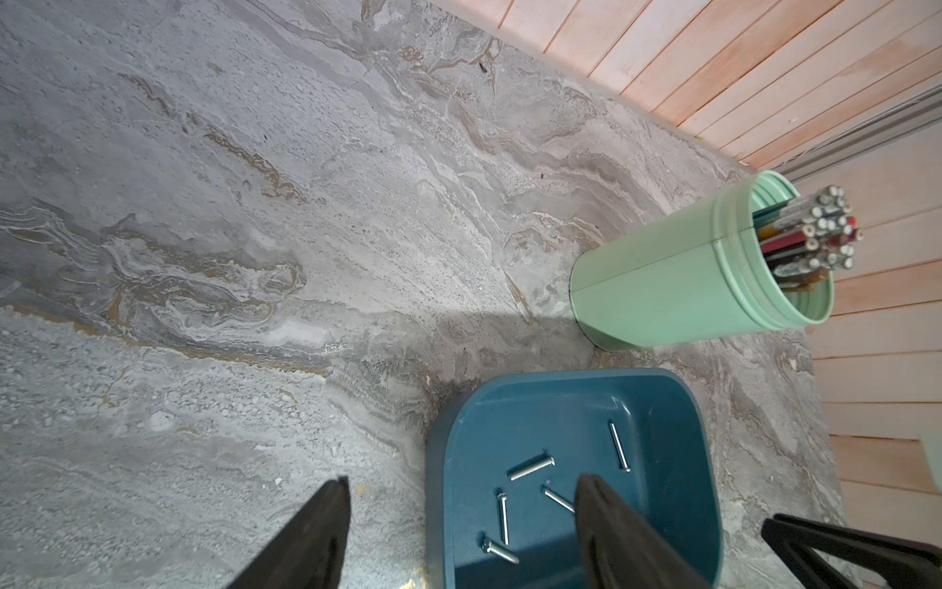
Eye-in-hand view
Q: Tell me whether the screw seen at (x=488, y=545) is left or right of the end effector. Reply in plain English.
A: With respect to the fingers, the screw seen at (x=488, y=545) is located on the right.
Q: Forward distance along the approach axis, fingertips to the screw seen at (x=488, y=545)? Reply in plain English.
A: For the fingertips to be even with the screw seen at (x=488, y=545), the arm must advance 7.6 cm.
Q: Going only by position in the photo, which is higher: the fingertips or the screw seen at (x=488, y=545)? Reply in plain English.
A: The fingertips are higher in the photo.
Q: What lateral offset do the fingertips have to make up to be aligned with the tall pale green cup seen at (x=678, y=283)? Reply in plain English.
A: To be in line with the tall pale green cup seen at (x=678, y=283), the fingertips should slide 15.4 cm to the right.
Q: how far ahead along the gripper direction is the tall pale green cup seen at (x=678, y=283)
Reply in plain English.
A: To be level with the tall pale green cup seen at (x=678, y=283), the gripper must still advance 15.3 cm.
